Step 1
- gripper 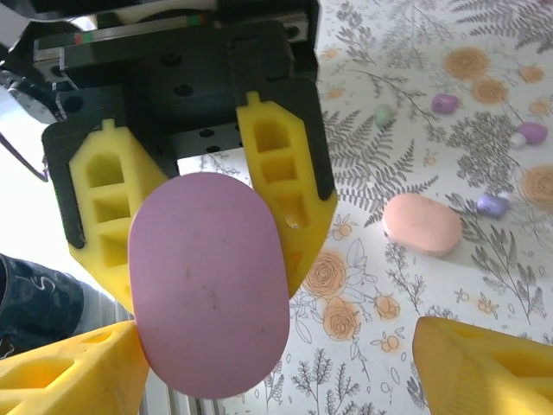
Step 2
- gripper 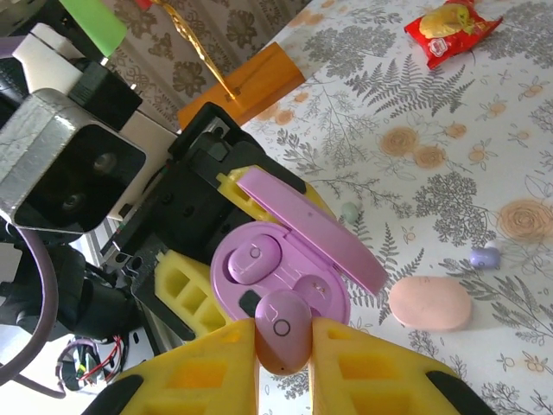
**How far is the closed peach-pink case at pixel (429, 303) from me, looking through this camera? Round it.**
26 centimetres

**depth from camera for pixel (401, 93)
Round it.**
41 centimetres

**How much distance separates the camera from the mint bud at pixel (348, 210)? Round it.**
35 centimetres

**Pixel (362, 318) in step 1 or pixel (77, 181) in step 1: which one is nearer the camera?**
pixel (77, 181) in step 1

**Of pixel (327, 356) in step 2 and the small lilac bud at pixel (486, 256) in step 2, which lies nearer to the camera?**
pixel (327, 356) in step 2

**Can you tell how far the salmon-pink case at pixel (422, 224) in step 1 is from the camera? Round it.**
26 centimetres

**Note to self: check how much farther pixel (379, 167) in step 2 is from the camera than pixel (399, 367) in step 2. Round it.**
30 centimetres

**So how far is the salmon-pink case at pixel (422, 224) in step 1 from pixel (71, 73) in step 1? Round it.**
24 centimetres

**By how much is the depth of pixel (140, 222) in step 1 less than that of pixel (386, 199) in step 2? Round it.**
26 centimetres

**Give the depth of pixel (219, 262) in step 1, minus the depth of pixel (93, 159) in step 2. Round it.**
-3 centimetres

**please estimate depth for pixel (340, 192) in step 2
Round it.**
38 centimetres

